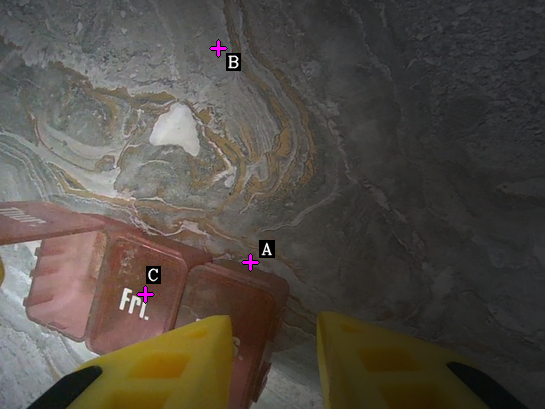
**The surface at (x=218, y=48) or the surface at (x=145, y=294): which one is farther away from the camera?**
the surface at (x=218, y=48)

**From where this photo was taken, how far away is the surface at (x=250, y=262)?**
roughly 116 mm

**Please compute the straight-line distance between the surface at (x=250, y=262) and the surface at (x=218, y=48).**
roughly 78 mm

